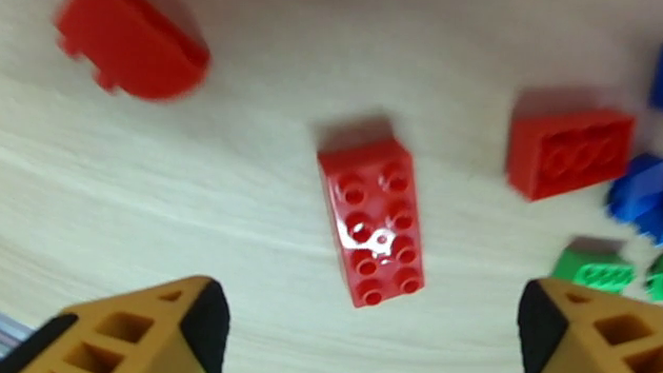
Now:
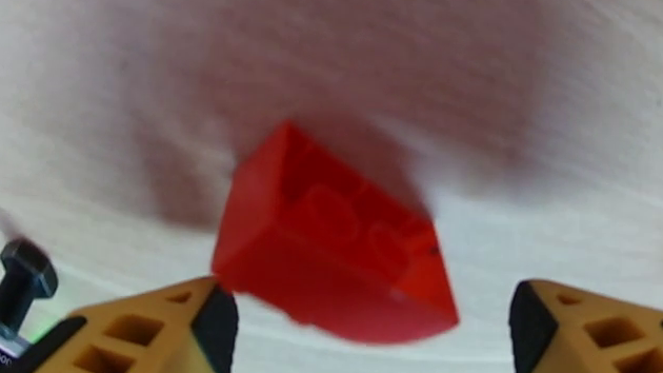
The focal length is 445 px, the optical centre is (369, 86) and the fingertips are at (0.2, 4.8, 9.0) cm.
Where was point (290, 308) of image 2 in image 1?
[103, 67]
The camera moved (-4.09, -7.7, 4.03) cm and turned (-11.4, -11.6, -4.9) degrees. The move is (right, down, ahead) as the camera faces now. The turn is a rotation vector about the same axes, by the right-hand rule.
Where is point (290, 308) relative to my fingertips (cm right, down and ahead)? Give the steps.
Match in image 1: (103, 67)
Lens distortion: too large to triangulate
Estimated depth ≈ 7.2 cm
Right of the camera ≈ -1.4 cm
Down from the camera ≈ 4.0 cm
From the fingertips = (right, down, depth) - fingertips = (-1.4, 4.0, 7.2) - (0.2, 4.8, 9.0) = (-1.6, -0.8, -1.8) cm
Between the fingers? maybe
